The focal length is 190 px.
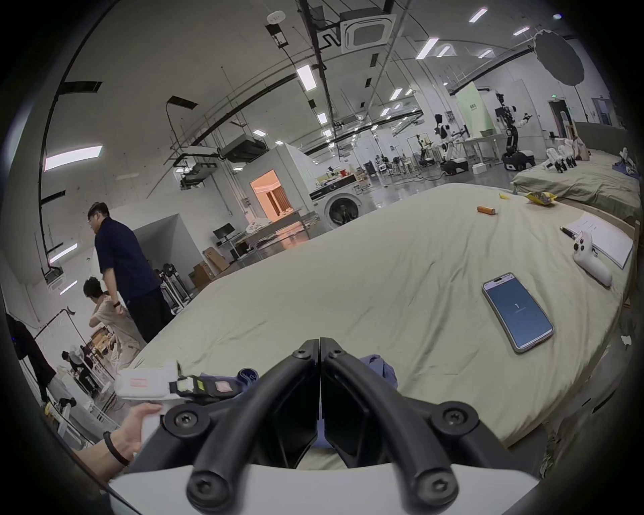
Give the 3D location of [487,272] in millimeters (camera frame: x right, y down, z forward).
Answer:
(331, 29, 288)

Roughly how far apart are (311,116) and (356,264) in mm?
9609

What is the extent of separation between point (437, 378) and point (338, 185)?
2.157 m

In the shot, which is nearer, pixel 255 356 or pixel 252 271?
pixel 255 356

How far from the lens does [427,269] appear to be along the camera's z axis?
0.406 meters

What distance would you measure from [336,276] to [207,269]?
231.09 inches

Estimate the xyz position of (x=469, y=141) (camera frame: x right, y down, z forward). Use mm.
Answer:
(3685, -2899, 3222)

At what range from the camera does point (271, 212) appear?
24.771ft

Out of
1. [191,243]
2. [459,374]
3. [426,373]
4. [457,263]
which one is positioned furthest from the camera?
[191,243]

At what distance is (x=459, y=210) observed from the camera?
58.9cm

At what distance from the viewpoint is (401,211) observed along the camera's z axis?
0.889m

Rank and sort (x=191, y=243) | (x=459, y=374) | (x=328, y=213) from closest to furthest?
(x=459, y=374) < (x=328, y=213) < (x=191, y=243)

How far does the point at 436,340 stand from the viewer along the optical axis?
24.3 centimetres

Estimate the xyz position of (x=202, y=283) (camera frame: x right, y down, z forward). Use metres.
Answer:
(-3.861, 0.832, 5.313)

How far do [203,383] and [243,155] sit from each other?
707.0 centimetres

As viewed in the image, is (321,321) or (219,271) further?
(219,271)

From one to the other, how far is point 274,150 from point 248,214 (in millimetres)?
2666

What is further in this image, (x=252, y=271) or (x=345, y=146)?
(x=345, y=146)

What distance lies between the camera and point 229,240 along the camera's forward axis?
596.3 cm

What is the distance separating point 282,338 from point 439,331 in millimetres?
343

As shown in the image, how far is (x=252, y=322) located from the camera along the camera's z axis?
1.837 feet

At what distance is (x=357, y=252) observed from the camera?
69.3 cm

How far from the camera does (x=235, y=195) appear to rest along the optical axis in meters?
6.518
